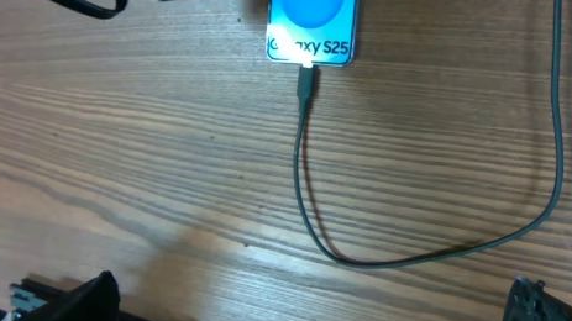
How far does the point at <309, 22> lie from the point of view of this shot, in centimetres? No need to be exact. Digits only.

29

how far behind the point at <536, 126>, depth-wise, is the point at <400, 173>, in centimetres? No need to be exact. Digits only.

4

How far away does the point at <325, 69> sit from the point where this was shot, in centimetres? No need to be exact. Digits only.

30

Would you say the point at <481, 229> lies more than 36 cm from where the camera is? True or false?

false

depth from camera for the point at <404, 66>
(in centimetres) No need to be exact. Digits only.

28

Distance from the point at <400, 173> to the point at <402, 262>, in centimetres? No need to be exact. Digits only.

7

What's the distance from my viewpoint to the point at <402, 262>, in centimetres? No need to be exact. Digits only.

30

Distance of the point at <404, 66> relative to the point at <481, 229>, in centimetres? No need to be exact. Digits only.

13

